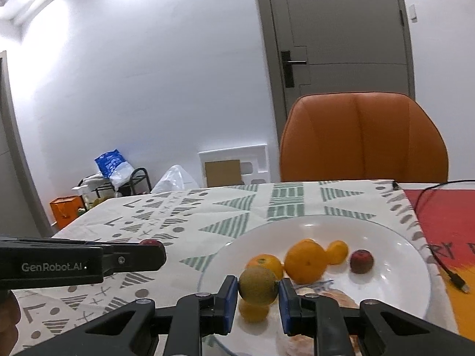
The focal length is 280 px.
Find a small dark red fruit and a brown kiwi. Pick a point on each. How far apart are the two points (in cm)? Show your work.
Small dark red fruit: pixel (361, 261), depth ≈ 26.0 cm
Brown kiwi: pixel (258, 285), depth ≈ 12.9 cm
Gap across the image ≈ 10.4 cm
Depth gap = 26.0 - 12.9 = 13.1 cm
Straight-line distance = √(gap across the image² + depth gap²) = √(10.4² + 13.1²) = 16.7 cm
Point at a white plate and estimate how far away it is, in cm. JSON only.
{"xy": [399, 269], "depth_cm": 23.4}
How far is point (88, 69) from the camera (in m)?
1.62
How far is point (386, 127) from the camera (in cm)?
68.6
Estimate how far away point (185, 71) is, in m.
1.56
